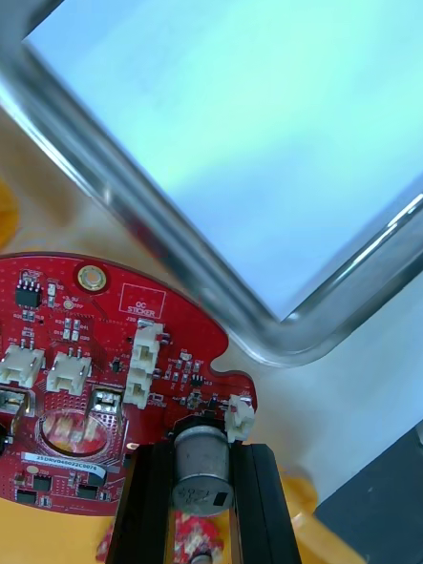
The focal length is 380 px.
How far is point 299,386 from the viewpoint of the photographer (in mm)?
274

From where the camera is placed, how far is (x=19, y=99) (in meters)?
0.165

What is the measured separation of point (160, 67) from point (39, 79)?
0.201ft

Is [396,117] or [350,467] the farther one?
[350,467]

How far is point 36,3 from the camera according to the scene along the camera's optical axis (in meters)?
0.173

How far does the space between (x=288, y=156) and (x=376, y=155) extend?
0.187ft

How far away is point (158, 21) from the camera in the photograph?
0.189 m

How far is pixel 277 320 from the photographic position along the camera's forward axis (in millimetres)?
247

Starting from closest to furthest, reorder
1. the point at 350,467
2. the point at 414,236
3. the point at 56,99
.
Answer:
the point at 56,99 < the point at 414,236 < the point at 350,467

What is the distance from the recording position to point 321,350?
23.0 cm

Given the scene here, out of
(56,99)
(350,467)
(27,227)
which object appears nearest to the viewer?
(56,99)

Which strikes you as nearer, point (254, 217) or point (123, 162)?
point (123, 162)

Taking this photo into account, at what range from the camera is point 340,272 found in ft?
0.808

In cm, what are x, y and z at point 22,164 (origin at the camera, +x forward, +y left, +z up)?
(19.9, 10.2, 6.3)

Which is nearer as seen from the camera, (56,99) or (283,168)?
(56,99)

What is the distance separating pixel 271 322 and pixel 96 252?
11.7 cm

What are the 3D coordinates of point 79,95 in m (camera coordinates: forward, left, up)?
(0.192, 0.069, 0.097)

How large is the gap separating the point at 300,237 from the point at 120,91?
0.133 metres

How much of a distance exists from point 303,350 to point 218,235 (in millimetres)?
87

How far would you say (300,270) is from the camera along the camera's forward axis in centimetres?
24.3

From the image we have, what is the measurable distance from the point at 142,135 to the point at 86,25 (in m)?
0.058

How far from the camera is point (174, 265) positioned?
0.212 metres

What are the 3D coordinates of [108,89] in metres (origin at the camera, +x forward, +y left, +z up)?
(0.194, 0.054, 0.101)
